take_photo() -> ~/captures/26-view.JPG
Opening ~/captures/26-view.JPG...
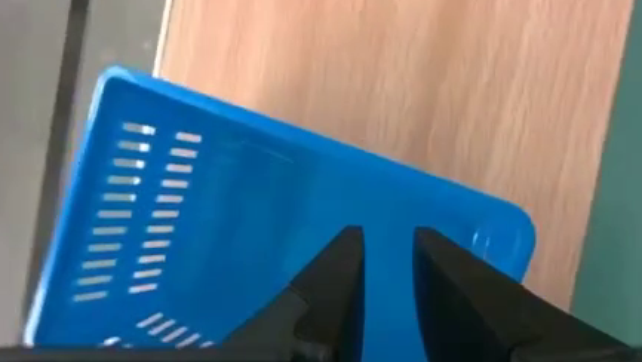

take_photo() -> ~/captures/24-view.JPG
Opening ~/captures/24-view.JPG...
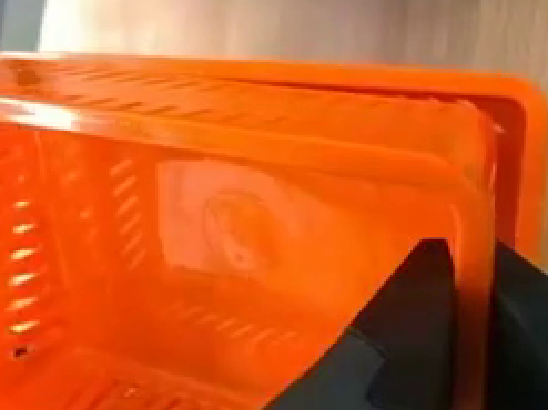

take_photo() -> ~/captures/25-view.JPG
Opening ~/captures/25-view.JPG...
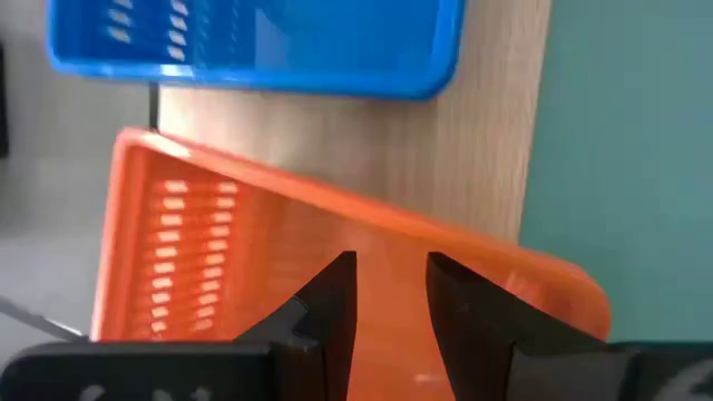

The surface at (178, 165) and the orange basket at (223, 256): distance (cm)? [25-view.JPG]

5.2 centimetres.

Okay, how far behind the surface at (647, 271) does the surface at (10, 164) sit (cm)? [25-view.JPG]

20.1 centimetres.

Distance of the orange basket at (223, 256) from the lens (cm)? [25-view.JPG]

17.5 centimetres.

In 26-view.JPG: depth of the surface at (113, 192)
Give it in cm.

17.6 centimetres.

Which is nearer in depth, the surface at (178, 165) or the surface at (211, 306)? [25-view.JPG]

The surface at (178, 165).

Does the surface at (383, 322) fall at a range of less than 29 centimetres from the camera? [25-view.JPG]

Yes.

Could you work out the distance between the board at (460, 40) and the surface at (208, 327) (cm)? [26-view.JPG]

15.5 centimetres.

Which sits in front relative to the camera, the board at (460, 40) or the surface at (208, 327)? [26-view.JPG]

The board at (460, 40).

